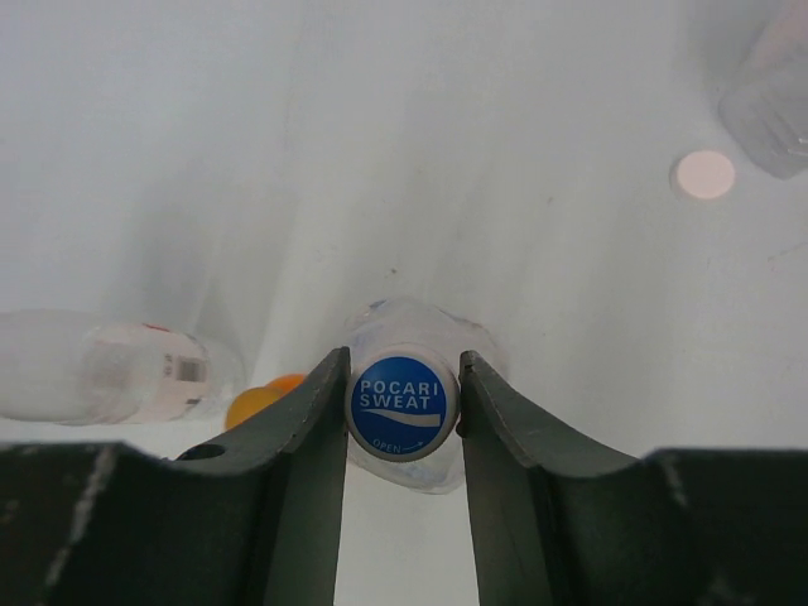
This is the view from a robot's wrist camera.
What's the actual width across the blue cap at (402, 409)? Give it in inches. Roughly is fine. 1
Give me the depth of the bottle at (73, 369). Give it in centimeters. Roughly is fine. 25
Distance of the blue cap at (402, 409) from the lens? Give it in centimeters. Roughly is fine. 12
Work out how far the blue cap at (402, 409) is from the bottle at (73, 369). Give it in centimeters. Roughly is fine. 22
